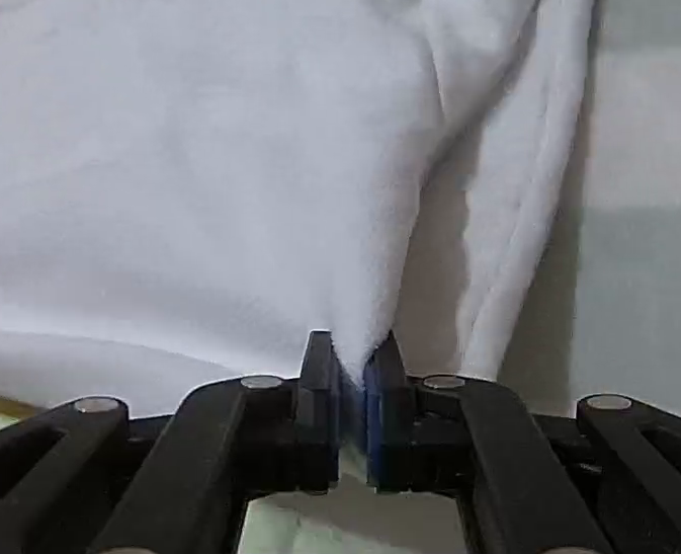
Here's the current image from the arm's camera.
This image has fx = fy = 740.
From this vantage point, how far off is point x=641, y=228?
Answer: around 20.1 cm
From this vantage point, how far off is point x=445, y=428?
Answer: around 9.9 cm
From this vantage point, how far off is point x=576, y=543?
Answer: around 6.4 cm
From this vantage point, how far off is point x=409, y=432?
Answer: around 9.9 cm
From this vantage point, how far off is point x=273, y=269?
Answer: around 19.7 cm
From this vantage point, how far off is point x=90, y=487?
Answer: around 8.0 cm
